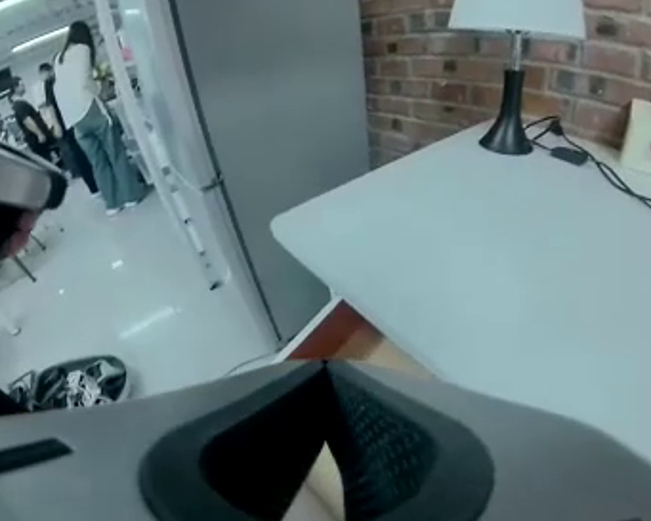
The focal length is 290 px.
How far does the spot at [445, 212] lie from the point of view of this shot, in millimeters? 321 millimeters
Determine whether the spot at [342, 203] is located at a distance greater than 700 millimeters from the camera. no
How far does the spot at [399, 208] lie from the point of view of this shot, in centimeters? 34.0 centimeters
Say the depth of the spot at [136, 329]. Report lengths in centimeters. 122.6 centimeters
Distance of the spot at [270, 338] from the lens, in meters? 0.999 meters
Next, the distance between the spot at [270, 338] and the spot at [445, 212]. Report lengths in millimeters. 826 millimeters
